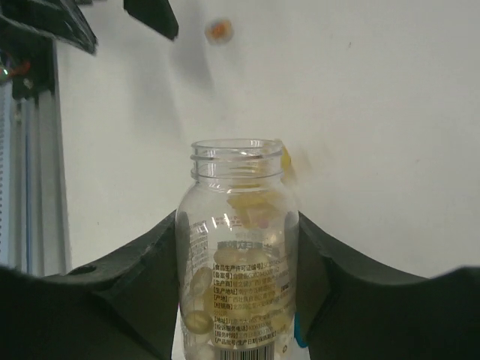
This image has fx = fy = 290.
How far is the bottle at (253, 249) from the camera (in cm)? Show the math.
True size ~ 4.8 cm
Edge pixels: (176, 249), (297, 249)
Size in the image = 297 - 176 = 121 px
Distance = focal length * true size / size in the image = 290 * 4.8 / 121 = 11.5 cm
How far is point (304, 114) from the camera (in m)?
0.34
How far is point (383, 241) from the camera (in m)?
0.28
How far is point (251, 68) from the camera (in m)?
0.39
